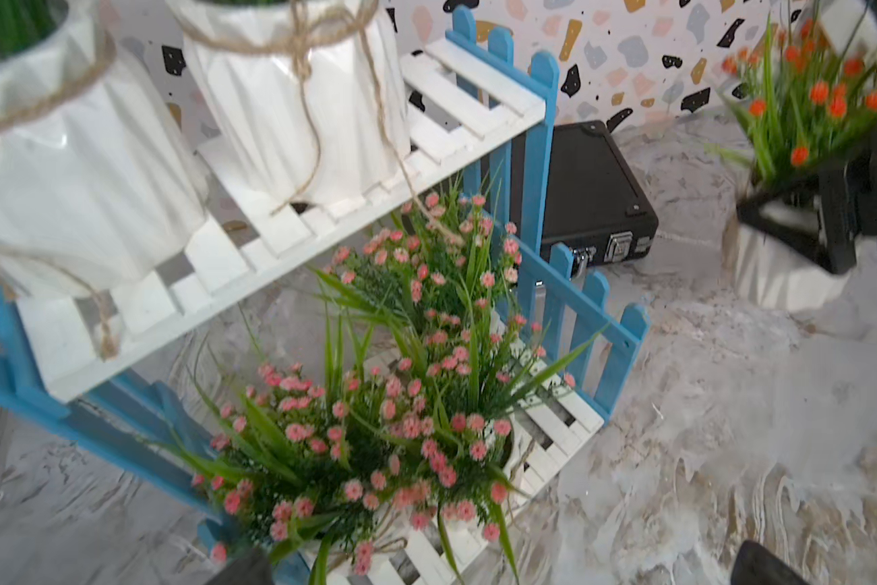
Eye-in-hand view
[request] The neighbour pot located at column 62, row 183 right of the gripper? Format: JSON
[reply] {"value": false}
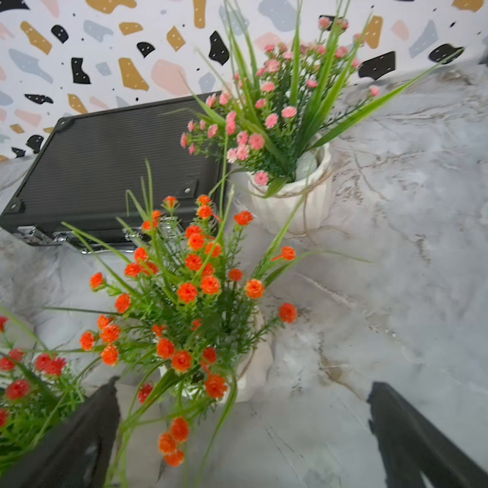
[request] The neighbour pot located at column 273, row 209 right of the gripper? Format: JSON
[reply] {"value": true}
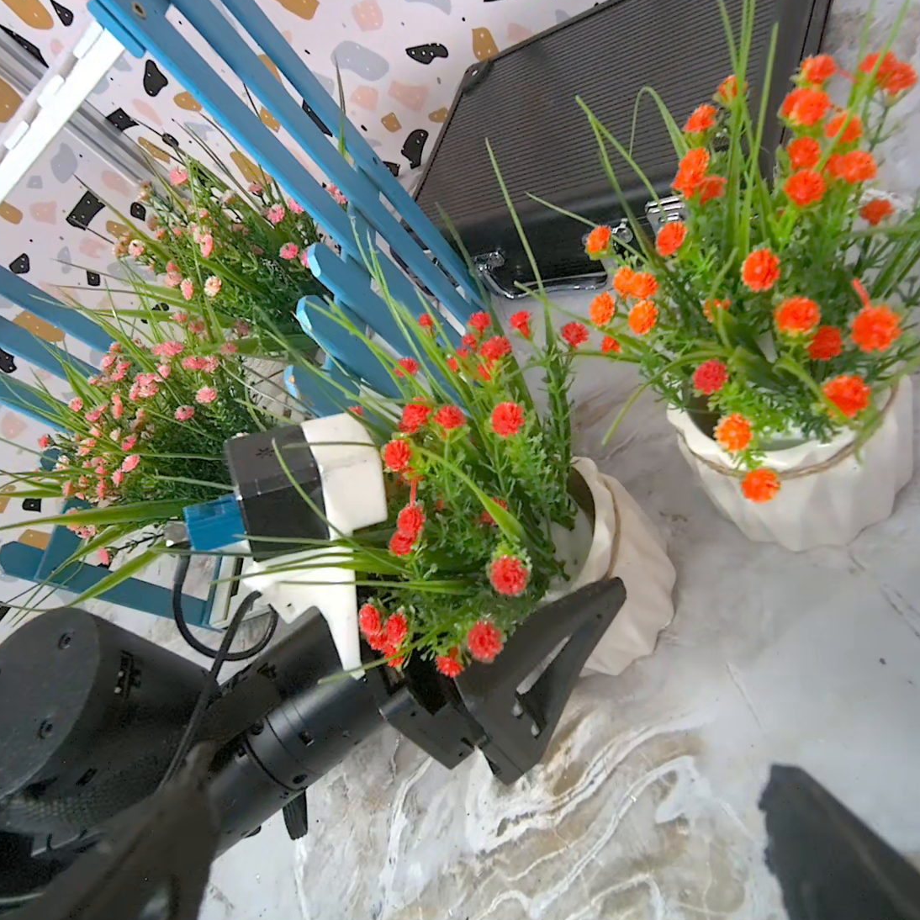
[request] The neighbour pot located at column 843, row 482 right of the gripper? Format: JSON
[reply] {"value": true}
